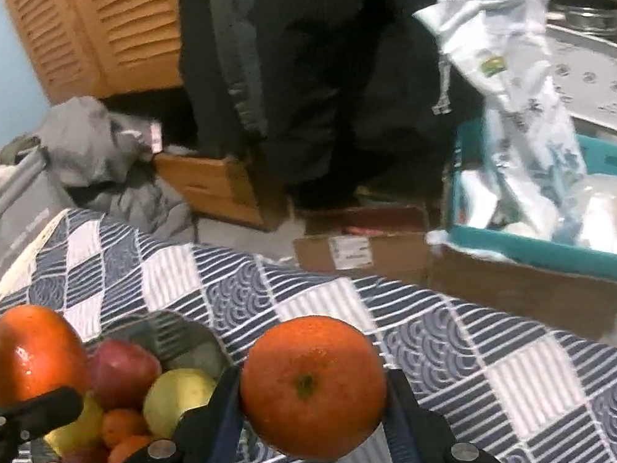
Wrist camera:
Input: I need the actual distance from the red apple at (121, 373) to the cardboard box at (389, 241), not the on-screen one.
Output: Roughly 21.3 in
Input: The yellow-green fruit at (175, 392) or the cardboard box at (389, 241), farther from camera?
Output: The cardboard box
